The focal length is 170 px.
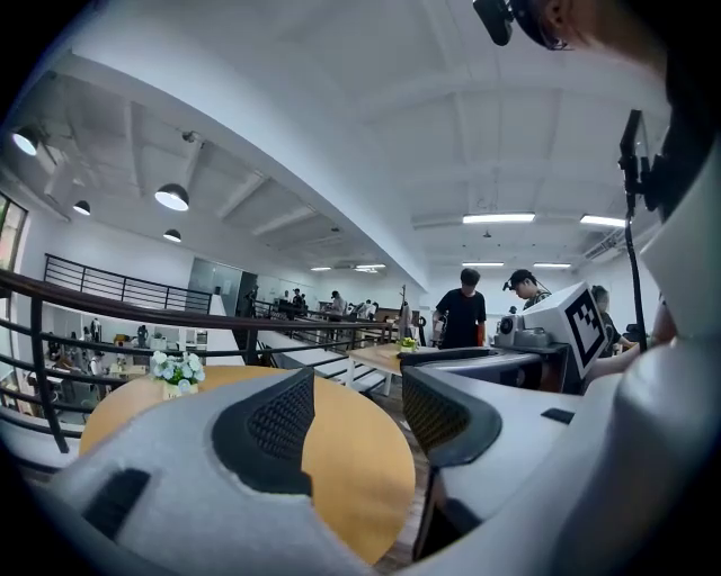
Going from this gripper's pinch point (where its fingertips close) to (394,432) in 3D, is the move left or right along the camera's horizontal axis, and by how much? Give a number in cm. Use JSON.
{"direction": "right", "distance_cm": 10.7}

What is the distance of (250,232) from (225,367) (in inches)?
258.48

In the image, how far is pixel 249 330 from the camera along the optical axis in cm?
100.3

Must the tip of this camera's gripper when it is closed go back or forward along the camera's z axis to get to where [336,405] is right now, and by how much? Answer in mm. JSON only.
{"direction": "forward", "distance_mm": 509}

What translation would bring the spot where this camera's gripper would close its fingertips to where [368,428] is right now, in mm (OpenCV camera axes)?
(19, 441, 378)

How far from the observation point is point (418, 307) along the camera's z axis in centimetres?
603.4

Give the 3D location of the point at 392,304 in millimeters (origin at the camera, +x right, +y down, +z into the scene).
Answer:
(1148, 670, 6096)

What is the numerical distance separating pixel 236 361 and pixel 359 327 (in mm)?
2710

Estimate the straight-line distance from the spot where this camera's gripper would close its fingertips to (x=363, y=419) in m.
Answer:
0.621

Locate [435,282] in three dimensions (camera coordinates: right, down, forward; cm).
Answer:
(281.0, -11.5, 612.1)

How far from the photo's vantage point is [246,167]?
2.701m

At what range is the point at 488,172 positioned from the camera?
2.210 meters

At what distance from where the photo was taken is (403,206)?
142.96 inches

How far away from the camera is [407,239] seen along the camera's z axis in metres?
3.949

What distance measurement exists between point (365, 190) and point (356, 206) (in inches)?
17.25

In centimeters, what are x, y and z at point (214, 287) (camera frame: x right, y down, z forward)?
(-526.6, 5.3, 501.1)

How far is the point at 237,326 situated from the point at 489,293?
22.630 feet

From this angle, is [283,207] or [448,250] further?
[448,250]

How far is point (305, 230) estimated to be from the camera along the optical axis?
5215 mm

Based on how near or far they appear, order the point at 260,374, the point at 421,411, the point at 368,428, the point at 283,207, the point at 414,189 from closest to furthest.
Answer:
1. the point at 421,411
2. the point at 368,428
3. the point at 260,374
4. the point at 414,189
5. the point at 283,207

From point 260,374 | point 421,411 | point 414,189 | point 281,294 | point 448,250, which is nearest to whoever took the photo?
point 421,411

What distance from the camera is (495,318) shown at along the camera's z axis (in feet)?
16.326

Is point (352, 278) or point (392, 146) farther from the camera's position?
point (352, 278)

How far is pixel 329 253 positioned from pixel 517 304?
288.00 inches

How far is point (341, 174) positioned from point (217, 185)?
379.0 cm

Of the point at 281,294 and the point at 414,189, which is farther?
the point at 281,294

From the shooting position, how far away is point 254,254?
19.784 feet
